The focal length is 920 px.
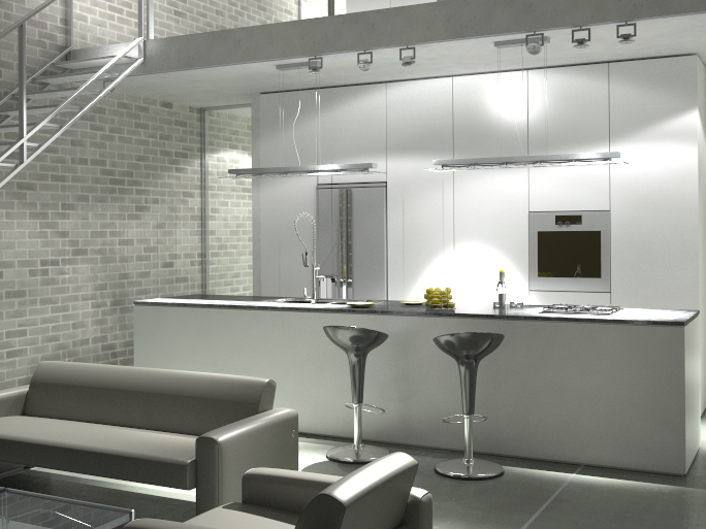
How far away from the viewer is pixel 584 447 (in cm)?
615

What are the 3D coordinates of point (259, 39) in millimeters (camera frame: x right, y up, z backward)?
(-784, 1888, -7589)

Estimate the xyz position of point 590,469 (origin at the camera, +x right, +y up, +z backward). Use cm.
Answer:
(154, -133, -607)

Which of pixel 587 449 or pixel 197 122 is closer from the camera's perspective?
pixel 587 449

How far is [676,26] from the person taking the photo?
256 inches

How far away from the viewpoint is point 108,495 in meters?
5.47

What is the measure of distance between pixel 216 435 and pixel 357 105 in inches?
193

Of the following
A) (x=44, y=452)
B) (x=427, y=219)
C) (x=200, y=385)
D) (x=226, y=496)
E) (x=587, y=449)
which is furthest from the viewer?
(x=427, y=219)

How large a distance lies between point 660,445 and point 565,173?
2850 millimetres

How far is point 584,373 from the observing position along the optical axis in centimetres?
612

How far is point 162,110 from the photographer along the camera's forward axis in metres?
9.83

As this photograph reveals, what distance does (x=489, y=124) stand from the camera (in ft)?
27.2

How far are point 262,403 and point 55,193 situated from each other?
4.14 m

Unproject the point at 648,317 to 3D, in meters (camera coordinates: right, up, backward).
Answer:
(1.95, -0.35, -6.15)

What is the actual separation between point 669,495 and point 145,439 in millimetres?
3058

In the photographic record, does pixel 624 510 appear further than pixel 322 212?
No

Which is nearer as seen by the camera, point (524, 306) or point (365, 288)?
point (524, 306)

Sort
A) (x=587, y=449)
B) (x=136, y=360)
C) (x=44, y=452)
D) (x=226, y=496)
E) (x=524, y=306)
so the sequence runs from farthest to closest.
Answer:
(x=136, y=360) > (x=524, y=306) > (x=587, y=449) > (x=44, y=452) > (x=226, y=496)

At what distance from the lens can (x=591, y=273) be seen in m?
7.95

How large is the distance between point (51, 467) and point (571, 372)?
10.9 feet

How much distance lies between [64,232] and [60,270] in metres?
0.36

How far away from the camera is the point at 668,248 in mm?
7677

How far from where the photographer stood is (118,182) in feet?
30.2
